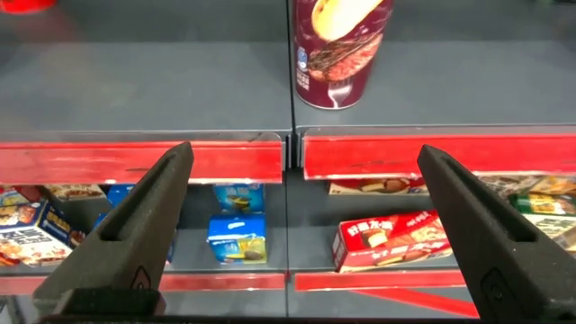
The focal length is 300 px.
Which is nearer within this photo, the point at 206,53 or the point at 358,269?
the point at 206,53

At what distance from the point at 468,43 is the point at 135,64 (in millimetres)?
372

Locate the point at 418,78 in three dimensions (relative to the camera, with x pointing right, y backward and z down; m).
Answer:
(0.134, -0.296, -0.083)

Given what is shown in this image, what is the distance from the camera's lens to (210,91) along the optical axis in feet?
0.94

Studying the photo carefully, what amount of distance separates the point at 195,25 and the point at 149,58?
0.08 metres

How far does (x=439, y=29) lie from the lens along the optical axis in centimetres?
35.0

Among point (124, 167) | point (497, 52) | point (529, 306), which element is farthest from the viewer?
point (497, 52)

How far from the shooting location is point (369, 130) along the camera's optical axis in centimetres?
25.1

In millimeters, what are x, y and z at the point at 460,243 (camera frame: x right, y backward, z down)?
(57, -95, 27)

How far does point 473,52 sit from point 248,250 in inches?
17.61

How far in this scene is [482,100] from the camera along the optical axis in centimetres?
27.7

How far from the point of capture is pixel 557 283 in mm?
66

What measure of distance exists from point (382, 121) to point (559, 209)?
455 millimetres

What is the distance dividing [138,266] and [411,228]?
52.1 cm

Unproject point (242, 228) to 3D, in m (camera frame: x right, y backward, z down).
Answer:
(-0.075, -0.503, 0.115)

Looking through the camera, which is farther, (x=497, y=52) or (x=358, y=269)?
(x=358, y=269)

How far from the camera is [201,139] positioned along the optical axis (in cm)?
25.8

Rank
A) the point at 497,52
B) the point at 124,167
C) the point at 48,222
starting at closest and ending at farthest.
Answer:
the point at 124,167 → the point at 497,52 → the point at 48,222

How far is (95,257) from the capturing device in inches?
2.76

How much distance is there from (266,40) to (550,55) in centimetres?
31.4

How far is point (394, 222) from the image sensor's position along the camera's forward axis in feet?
1.72

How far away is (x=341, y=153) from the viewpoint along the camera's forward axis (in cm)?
25.8

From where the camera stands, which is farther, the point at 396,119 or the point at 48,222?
the point at 48,222
